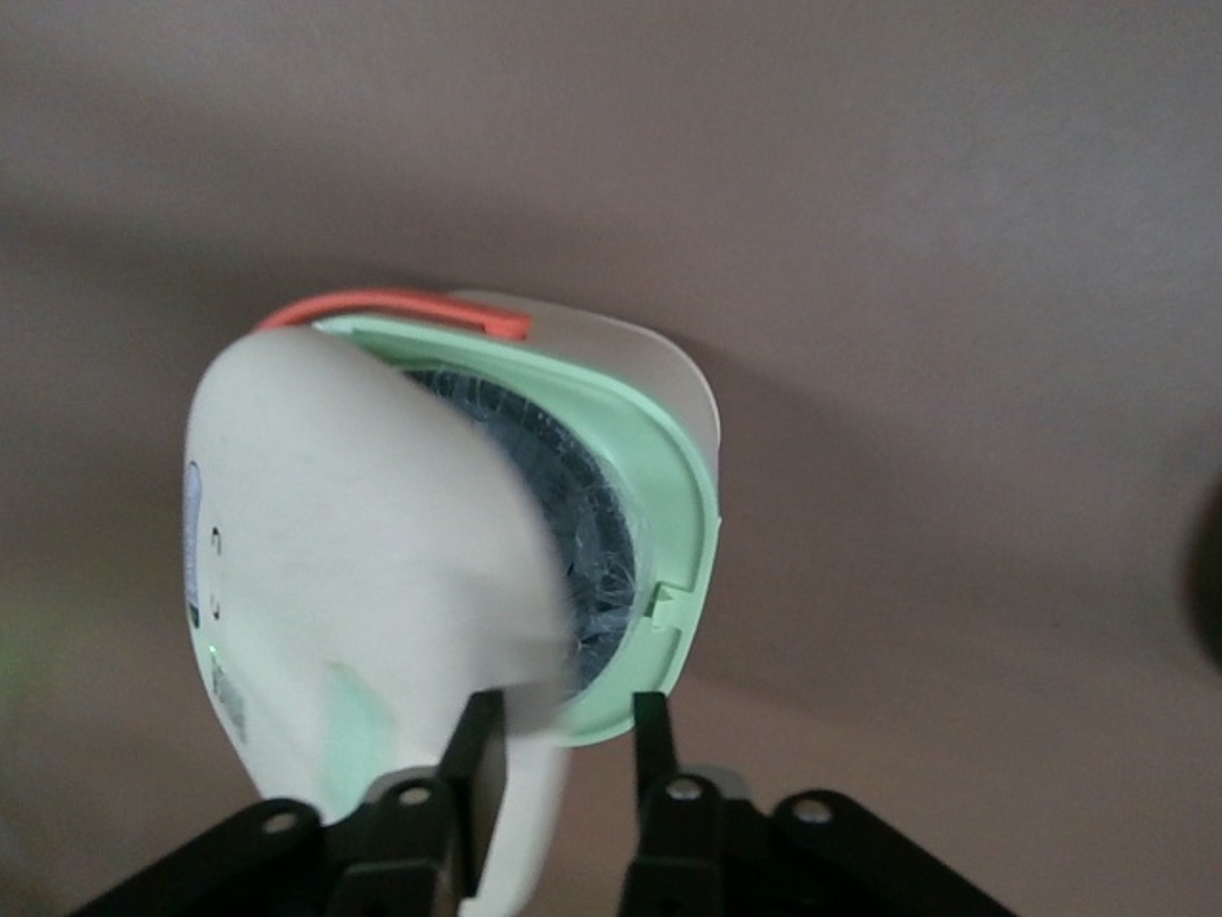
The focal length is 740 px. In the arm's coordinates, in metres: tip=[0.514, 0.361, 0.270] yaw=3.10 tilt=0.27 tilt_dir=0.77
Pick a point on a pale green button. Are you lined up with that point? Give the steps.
Pale green button: pixel (354, 713)
Going straight down, the gripper lands at: (643, 533)
Offset right in the picture ~ -0.059 m
Offset up in the picture ~ -0.016 m
Picture right, in the arm's axes = (cos(yaw), sin(yaw)) = (cos(3.10), sin(3.10)) = (-0.999, 0.042)
Picture up, in the arm's axes = (-sin(yaw), cos(yaw)) = (-0.042, -0.999)
Move = offset right * picture right + offset up * picture up = -0.059 * (-0.999, 0.042) + (-0.016) * (-0.042, -0.999) = (0.060, 0.014) m
New position = tip + move = (0.514, 0.361) + (0.060, 0.014) = (0.574, 0.375) m
Distance to move = sqrt(0.060**2 + 0.014**2) = 0.062 m
Lined up (within 0.02 m)? 0.062 >= 0.02, so no
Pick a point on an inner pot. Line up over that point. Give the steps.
Inner pot: pixel (575, 505)
Going straight down, the gripper lands at: (643, 533)
Offset right in the picture ~ -0.022 m
Offset up in the picture ~ 0.009 m
Picture right, in the arm's axes = (cos(yaw), sin(yaw)) = (cos(3.10), sin(3.10)) = (-0.999, 0.042)
Picture up, in the arm's axes = (-sin(yaw), cos(yaw)) = (-0.042, -0.999)
Move = offset right * picture right + offset up * picture up = -0.022 * (-0.999, 0.042) + 0.009 * (-0.042, -0.999) = (0.022, -0.010) m
New position = tip + move = (0.514, 0.361) + (0.022, -0.010) = (0.536, 0.351) m
Distance to move = sqrt(0.022**2 + (-0.010)**2) = 0.024 m
Lined up before the move (within 0.02 m)? 0.024 >= 0.02, so no
